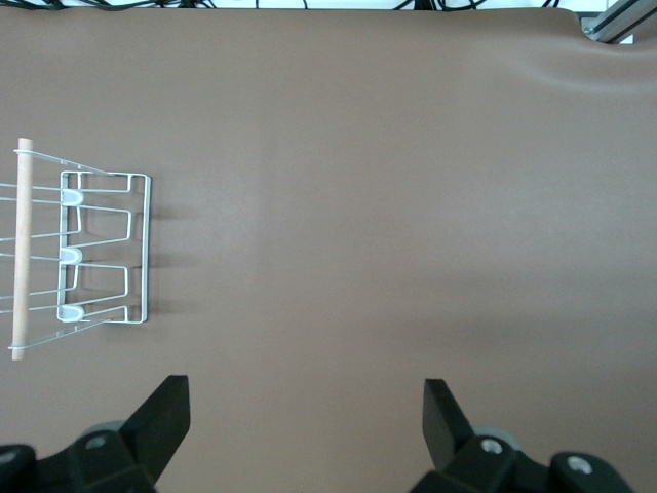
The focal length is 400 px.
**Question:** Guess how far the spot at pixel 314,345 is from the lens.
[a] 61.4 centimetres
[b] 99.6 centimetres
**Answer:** [a]

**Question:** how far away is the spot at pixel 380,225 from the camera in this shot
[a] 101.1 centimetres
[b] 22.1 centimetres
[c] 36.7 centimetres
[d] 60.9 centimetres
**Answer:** [d]

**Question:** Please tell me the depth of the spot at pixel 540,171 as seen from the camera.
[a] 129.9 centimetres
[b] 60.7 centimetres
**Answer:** [b]

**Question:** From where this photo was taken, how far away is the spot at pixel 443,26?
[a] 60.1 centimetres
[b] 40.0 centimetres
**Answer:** [a]

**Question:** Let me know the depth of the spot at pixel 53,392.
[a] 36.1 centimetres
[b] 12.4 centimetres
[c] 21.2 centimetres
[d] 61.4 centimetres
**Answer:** [d]

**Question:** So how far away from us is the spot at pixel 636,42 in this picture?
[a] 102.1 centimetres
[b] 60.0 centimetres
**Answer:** [b]

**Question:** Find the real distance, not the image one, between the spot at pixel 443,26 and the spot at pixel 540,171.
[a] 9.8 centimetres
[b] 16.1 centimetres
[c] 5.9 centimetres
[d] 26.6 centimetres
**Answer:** [d]

